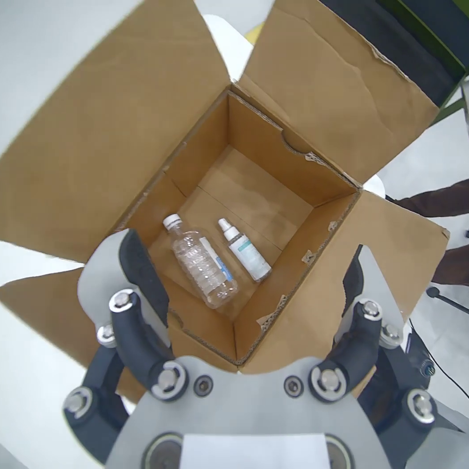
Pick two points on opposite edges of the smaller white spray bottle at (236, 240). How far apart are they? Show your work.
Physical span ~ 13.7 cm
Endpoints: (220, 219), (264, 276)
Span in the image = sqrt((264 - 220)**2 + (276 - 219)**2) = 72 px
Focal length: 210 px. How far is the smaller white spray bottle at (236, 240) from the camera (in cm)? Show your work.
Distance from the camera = focal length * physical span / span in the image = 210 * 13.7 / 72 = 40.0 cm
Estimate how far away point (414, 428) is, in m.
0.06
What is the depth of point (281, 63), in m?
0.25
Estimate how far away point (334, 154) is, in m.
0.29
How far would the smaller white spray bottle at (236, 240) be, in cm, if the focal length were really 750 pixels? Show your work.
Distance from the camera = focal length * physical span / span in the image = 750 * 13.7 / 72 = 142.7 cm
